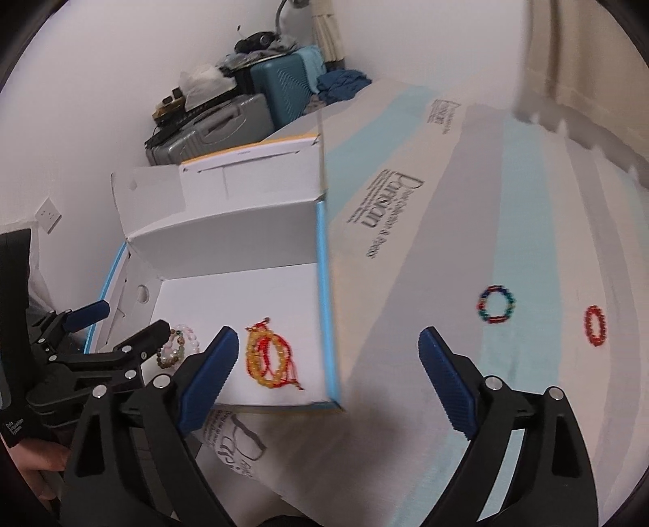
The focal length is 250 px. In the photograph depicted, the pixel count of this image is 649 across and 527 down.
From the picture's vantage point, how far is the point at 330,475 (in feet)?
0.685

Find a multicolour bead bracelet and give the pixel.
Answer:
(496,303)

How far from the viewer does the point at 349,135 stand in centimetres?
68.2

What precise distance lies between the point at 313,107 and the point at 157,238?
2.860ft

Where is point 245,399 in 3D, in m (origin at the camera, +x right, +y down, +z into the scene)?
(-0.108, 0.170, 0.267)

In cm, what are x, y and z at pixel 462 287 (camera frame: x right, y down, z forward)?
(19.4, 3.5, 33.6)

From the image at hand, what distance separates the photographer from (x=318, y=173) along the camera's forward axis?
1.650 ft

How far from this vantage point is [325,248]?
0.834 feet

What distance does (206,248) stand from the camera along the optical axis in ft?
1.142

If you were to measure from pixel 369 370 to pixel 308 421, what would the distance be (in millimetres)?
97

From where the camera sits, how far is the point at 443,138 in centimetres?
64.1

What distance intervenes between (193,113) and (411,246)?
809 millimetres

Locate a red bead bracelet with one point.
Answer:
(595, 325)

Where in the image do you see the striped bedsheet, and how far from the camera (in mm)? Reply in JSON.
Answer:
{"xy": [507, 227], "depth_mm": 401}

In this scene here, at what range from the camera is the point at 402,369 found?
0.277 m

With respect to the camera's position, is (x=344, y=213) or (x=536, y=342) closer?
(x=536, y=342)

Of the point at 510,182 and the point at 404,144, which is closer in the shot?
the point at 510,182

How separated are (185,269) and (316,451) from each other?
1.147 ft

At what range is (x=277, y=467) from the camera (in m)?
0.221

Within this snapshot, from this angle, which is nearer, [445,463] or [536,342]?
[445,463]
